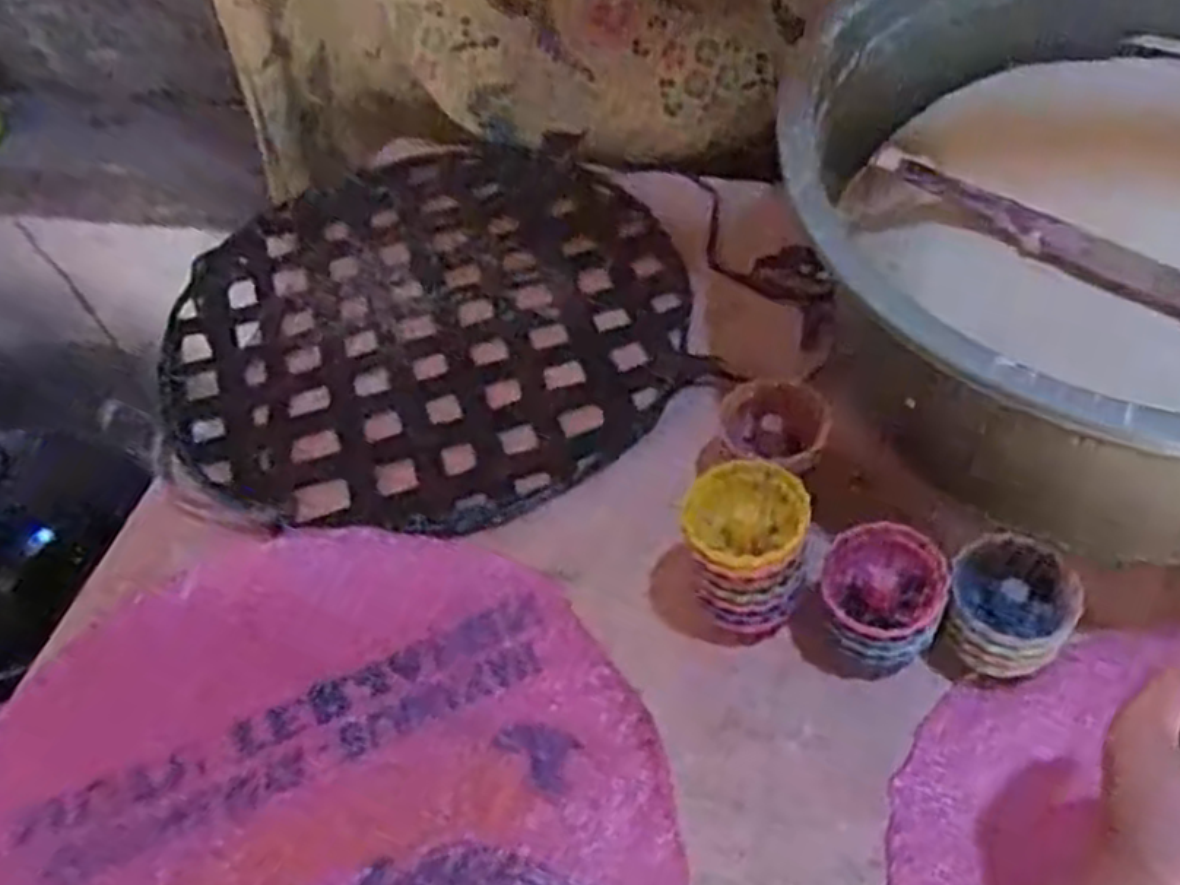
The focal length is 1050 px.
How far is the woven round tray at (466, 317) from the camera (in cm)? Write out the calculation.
Endpoints: (156, 364), (711, 364)
Real span ~ 38.2 cm
Span in pixels = 711 - 156 = 555 px
Depth = focal length * real span / span in pixels = 1050 * 38.2 / 555 = 72.3 cm
